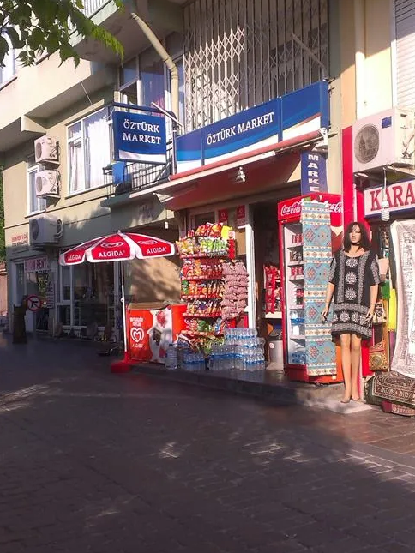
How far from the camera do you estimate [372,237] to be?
27.9ft

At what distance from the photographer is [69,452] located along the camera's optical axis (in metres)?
6.24

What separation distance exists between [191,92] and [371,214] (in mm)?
6125

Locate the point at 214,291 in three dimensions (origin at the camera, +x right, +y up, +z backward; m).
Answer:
(0.13, -0.28, -12.00)

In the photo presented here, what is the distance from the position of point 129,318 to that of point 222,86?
15.3 feet

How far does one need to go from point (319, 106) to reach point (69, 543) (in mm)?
7243

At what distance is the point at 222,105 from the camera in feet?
40.3

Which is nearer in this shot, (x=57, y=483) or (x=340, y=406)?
(x=57, y=483)

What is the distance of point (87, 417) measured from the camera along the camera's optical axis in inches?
309

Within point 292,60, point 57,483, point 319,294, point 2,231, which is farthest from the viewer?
point 2,231

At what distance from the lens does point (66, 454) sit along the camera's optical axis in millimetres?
6146

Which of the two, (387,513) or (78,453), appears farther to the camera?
(78,453)

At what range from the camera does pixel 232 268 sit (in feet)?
38.5

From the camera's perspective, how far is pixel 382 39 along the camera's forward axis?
8.84 m

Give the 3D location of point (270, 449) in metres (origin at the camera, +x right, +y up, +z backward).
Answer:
(0.57, -1.58, -6.09)

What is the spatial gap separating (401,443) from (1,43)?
15.2 feet

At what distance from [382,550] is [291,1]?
902cm

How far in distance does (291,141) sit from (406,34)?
209cm

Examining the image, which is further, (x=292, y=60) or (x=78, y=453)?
(x=292, y=60)

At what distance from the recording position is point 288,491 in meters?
4.85

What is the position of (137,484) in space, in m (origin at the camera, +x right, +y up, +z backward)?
(-0.53, -1.59, -5.14)

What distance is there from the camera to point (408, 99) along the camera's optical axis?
8.41 metres

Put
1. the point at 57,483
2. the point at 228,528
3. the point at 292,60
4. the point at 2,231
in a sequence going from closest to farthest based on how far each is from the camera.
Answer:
the point at 228,528 → the point at 57,483 → the point at 292,60 → the point at 2,231
